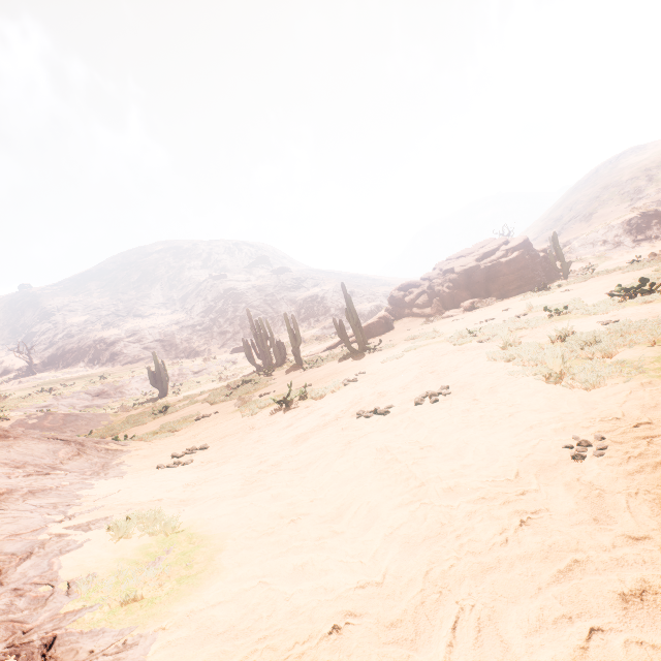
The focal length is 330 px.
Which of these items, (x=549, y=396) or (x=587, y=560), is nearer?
(x=587, y=560)

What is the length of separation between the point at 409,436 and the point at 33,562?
3.88 m

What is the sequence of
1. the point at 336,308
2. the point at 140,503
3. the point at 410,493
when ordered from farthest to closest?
the point at 336,308, the point at 140,503, the point at 410,493

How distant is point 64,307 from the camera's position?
75875 millimetres

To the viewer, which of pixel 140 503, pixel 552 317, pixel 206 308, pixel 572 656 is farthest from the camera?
pixel 206 308

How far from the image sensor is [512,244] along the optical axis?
84.3 ft

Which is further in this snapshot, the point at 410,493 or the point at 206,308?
the point at 206,308

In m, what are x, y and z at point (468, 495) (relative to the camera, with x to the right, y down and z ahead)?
(1.16, 1.39, 2.79)

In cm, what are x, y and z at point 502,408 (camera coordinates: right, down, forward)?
(223, 101, 429)

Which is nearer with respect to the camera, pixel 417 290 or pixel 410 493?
pixel 410 493

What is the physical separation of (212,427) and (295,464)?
581 centimetres

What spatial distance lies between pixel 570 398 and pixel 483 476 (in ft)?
6.24

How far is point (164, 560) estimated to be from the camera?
2.79m

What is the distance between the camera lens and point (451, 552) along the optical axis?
2.20 meters

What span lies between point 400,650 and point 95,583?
2.29 meters

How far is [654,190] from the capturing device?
51625mm

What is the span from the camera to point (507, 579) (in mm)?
1881

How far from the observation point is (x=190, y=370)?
38.6m

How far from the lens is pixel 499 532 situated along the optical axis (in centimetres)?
224

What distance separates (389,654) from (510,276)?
84.7 feet

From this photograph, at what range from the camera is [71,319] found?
232ft

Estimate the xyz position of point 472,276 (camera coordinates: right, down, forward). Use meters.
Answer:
(10.27, -3.92, 23.89)

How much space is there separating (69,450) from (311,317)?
5289 centimetres
